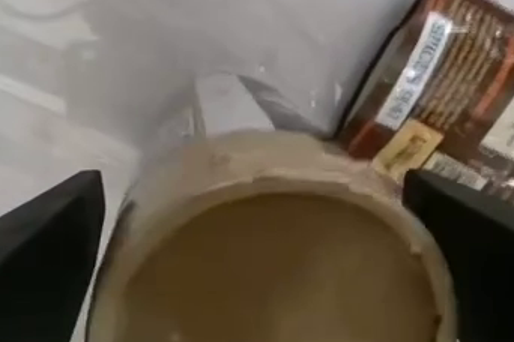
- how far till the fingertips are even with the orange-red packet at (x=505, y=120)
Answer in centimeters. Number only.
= 7.3
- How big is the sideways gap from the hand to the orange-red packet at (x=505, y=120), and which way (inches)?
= 3.9 to the right
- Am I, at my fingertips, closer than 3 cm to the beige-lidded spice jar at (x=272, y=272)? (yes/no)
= yes
